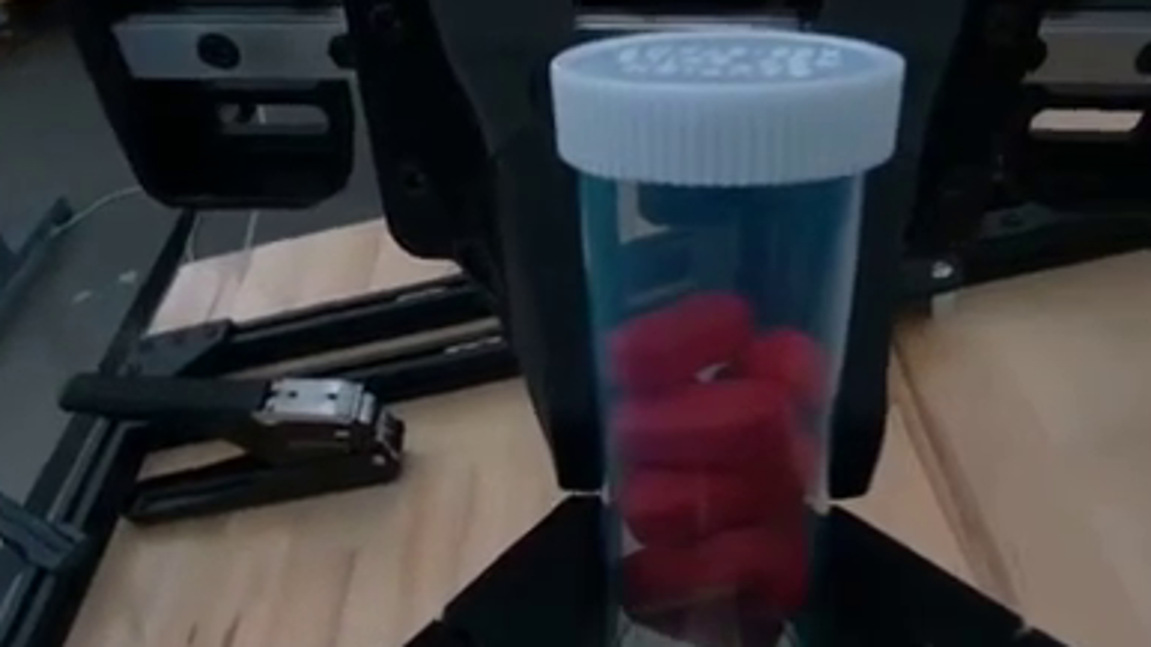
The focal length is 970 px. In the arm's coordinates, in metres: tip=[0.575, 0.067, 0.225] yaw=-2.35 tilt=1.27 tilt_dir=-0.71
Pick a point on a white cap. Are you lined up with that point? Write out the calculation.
White cap: pixel (738, 105)
Where the gripper would land, going straight down: (719, 556)
Error right in the picture ≈ 0.011 m
Error up in the picture ≈ -0.009 m (measured in the arm's xy plane; from this camera angle, the point appears above the landing spot)
Picture right, in the arm's axes = (cos(yaw), sin(yaw)) = (cos(-2.35), sin(-2.35)) = (-0.703, -0.711)
Picture up, in the arm's axes = (-sin(yaw), cos(yaw)) = (0.711, -0.703)
Move = error right · picture right + error up · picture up = 0.011 · (-0.703, -0.711) + (-0.009) · (0.711, -0.703) = (-0.014, -0.001) m
Target = tip + move = (0.575, 0.067) + (-0.014, -0.001) = (0.561, 0.066) m
Length of the move = √((-0.014)² + (-0.001)²) = 0.014 m
Lined up (within 0.02 m)? 0.014 < 0.02, so yes
